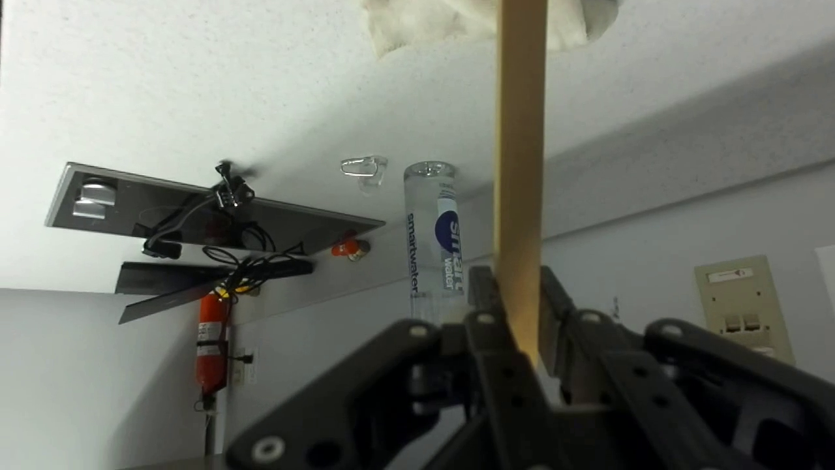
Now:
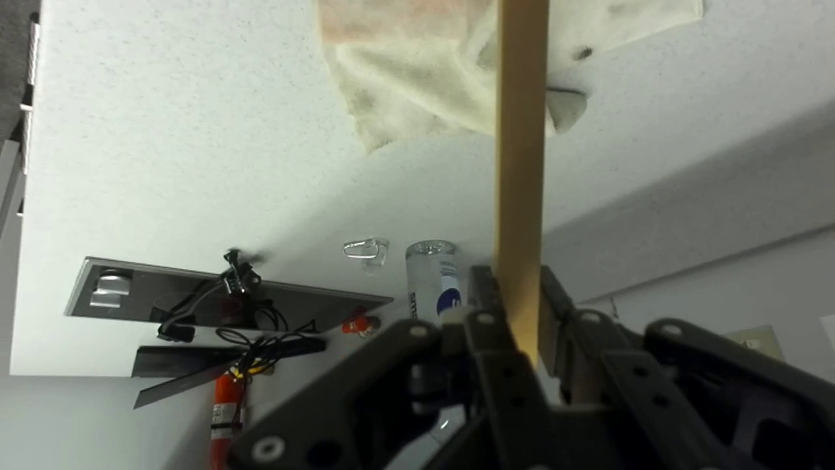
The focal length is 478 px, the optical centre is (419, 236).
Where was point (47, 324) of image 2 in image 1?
[26, 234]
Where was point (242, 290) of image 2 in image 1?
[235, 204]
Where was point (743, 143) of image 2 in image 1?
[765, 69]
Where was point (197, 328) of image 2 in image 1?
[183, 244]
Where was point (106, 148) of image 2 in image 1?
[90, 34]
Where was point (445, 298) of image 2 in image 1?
[443, 221]
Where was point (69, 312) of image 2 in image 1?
[50, 222]
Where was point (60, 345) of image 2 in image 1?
[41, 258]
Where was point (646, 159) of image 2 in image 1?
[663, 82]
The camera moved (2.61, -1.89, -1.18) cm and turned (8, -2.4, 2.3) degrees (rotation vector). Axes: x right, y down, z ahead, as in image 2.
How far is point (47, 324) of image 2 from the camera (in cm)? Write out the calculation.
Same point in image 1: (26, 234)
Lens distortion: small
Corrected for the turn = (26, 234) rotated by (-8, 2.4, -2.3) degrees = (56, 315)
Disparity in x = 56 − 47 = 9 px, too small to triangulate
Depth ≈ 94.3 cm
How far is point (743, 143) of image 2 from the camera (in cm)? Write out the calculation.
Same point in image 1: (765, 69)
Lens distortion: small
Corrected for the turn = (765, 69) rotated by (-8, 2.4, -2.3) degrees = (776, 123)
Disparity in x = 776 − 743 = 33 px
Pixels from centre = 776 − 419 = 357 px
Depth = (focal length × move right − pixels from centre × move ahead) / disparity = (478 × 2.61 − 357 × (-1.18)) / 33 = (1247.58 − (-421.26)) / 33 = 1668.84 / 33 = 50.6 cm
